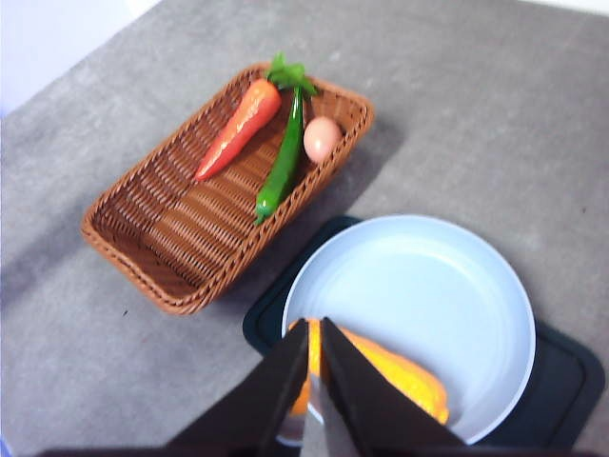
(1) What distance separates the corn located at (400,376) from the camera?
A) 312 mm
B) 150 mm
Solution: A)
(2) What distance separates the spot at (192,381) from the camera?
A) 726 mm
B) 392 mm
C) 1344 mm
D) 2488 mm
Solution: B)
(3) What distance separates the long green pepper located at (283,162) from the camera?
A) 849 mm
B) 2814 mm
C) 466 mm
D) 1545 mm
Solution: C)
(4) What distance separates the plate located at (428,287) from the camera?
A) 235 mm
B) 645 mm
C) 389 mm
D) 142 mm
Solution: C)
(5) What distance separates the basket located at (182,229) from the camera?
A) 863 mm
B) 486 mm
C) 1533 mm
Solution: B)
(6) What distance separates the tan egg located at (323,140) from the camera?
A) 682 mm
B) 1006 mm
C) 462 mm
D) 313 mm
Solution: C)
